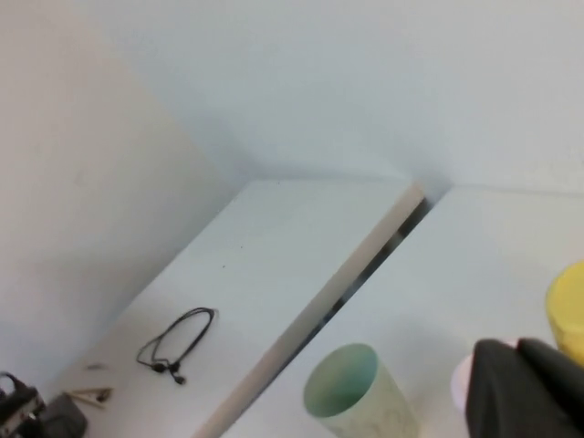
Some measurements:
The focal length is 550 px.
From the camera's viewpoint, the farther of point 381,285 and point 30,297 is point 30,297.
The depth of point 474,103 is 584 millimetres.
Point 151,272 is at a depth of 1180 millimetres.
